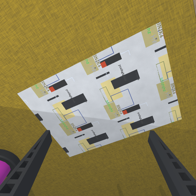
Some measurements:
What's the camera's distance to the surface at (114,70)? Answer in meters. Depth: 0.232 m.
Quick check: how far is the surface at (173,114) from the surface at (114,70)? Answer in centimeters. The distance is about 16.7 cm.
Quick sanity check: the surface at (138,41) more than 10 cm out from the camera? yes
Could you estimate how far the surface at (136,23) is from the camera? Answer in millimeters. Close to 199 mm.
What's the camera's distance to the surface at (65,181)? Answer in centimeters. Its depth is about 38.6 cm.
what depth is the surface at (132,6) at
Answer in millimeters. About 189 mm.
